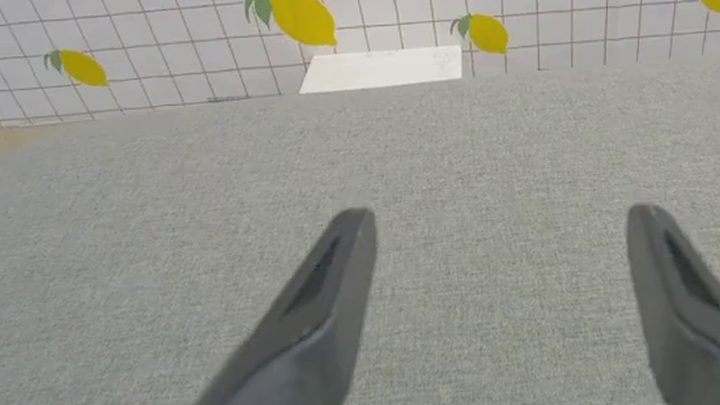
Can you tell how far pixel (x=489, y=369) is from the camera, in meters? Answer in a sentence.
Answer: Seen from the camera, pixel (x=489, y=369) lies at a depth of 0.234 meters.
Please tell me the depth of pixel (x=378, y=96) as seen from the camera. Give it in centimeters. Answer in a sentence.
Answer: In this image, the depth of pixel (x=378, y=96) is roughly 42.7 centimeters.
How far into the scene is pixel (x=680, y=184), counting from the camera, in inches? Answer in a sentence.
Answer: The range from the camera to pixel (x=680, y=184) is 11.2 inches.
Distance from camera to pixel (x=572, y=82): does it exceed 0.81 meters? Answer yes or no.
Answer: no
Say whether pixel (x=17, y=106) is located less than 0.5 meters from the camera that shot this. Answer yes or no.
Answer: no
